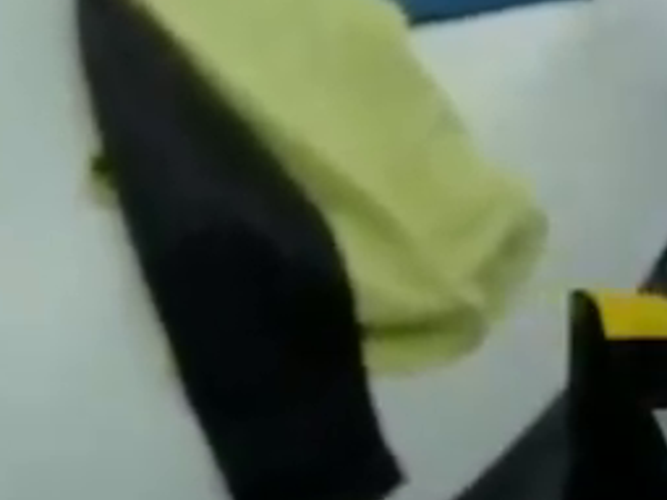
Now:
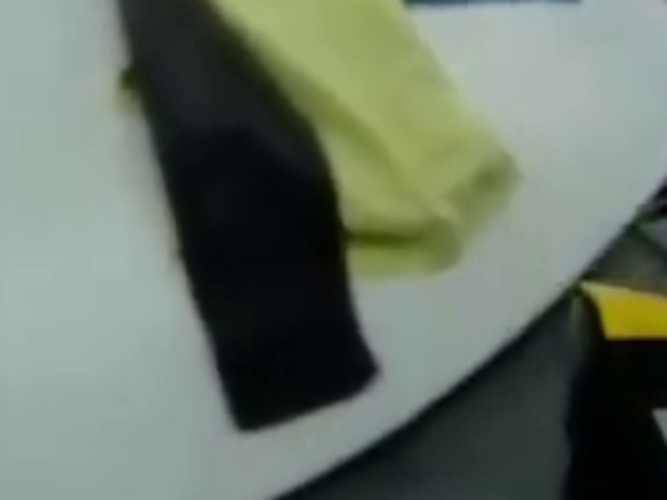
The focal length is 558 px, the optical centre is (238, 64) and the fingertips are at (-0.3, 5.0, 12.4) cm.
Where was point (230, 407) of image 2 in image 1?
out of view
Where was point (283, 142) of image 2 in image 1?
[284, 228]
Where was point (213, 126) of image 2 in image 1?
[201, 217]
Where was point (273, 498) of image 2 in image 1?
out of view
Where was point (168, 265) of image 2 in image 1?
[162, 375]
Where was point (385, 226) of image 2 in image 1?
[405, 317]
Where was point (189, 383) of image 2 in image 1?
out of view
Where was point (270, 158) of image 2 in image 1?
[270, 247]
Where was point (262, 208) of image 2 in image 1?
[266, 305]
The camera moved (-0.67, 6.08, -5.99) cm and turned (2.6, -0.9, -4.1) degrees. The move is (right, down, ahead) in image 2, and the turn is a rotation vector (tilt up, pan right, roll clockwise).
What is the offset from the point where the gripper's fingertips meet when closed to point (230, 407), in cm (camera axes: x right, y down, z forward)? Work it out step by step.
Match in image 1: out of view, so can't triangulate
Depth ≈ 25.4 cm
Right of the camera ≈ -0.4 cm
Down from the camera ≈ 18.1 cm
Offset = (right, down, depth) − fingertips = (-0.4, 18.1, 25.4) − (-0.3, 5.0, 12.4) = (-0.1, 13.1, 13.0) cm
Between the fingers? no
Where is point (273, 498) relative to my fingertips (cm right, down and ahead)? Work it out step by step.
Match in image 1: out of view, so can't triangulate
Depth ≈ 22.3 cm
Right of the camera ≈ 1.8 cm
Down from the camera ≈ 22.4 cm
Offset = (right, down, depth) − fingertips = (1.8, 22.4, 22.3) − (-0.3, 5.0, 12.4) = (2.1, 17.4, 9.9) cm
Between the fingers? no
